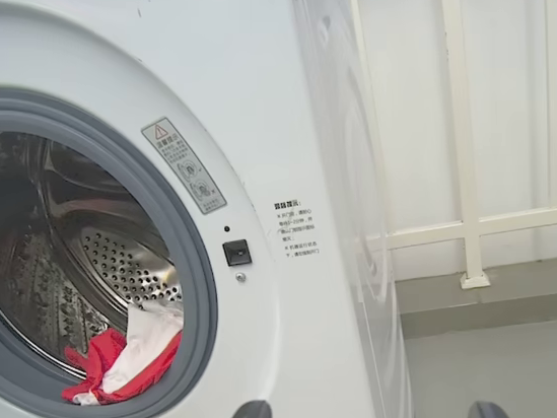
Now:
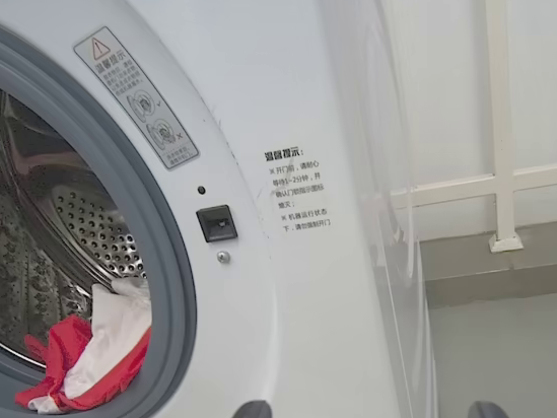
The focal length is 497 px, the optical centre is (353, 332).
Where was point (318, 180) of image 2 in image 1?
[310, 221]
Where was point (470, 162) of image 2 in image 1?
[443, 212]
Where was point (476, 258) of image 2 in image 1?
[448, 294]
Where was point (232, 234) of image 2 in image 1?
[248, 260]
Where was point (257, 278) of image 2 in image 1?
[264, 294]
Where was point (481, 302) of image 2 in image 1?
[454, 333]
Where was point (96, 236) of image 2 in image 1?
[117, 271]
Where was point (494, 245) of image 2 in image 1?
[464, 282]
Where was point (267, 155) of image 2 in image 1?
[276, 205]
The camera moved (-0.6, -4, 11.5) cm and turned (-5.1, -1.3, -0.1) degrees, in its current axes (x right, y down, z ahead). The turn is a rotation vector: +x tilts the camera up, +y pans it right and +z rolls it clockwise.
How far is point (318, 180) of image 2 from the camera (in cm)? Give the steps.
Same point in image 1: (310, 221)
Lens distortion: small
Without the rotation = (310, 221) rotated by (5.1, 1.3, 0.1) degrees = (321, 174)
Disparity in y = 174 - 180 = -6 px, too small to triangulate
Estimated depth ≈ 27.3 cm
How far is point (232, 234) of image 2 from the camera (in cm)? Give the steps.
Same point in image 1: (248, 260)
Lens distortion: small
Without the rotation = (248, 260) rotated by (5.1, 1.3, 0.1) degrees = (258, 214)
Disparity in x = 258 - 232 = 26 px
Pixels from centre = 258 - 353 = -95 px
Depth = (focal length × move right - pixels from centre × move ahead) / disparity = (497 × (-0.6) - (-95) × 11.5) / 26 = (-298.2 - (-1092.5)) / 26 = 794.3 / 26 = 30.5 cm
